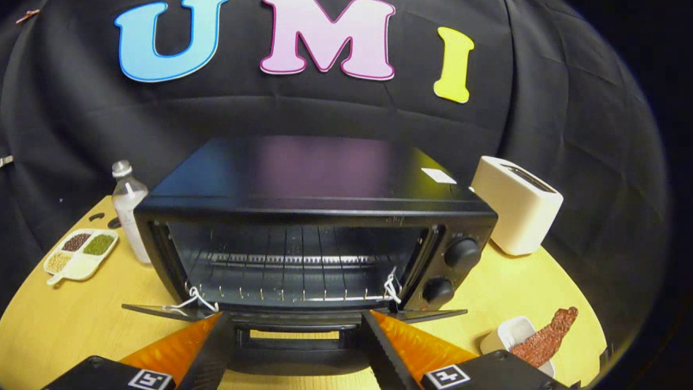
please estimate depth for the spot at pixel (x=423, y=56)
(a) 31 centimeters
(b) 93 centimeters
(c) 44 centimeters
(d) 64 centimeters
d
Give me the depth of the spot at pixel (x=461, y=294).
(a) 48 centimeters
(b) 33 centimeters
b
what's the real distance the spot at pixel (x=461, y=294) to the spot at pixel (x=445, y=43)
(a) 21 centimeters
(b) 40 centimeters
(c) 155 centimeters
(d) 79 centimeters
d
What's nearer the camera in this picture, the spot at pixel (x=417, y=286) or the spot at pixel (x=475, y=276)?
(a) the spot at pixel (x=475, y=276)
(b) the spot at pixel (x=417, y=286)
b
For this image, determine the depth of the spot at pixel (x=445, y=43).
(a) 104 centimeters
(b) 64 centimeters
b
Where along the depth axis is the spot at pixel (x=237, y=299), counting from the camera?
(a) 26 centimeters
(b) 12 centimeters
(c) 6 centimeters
a
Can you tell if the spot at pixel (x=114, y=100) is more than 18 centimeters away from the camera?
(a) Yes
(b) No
a
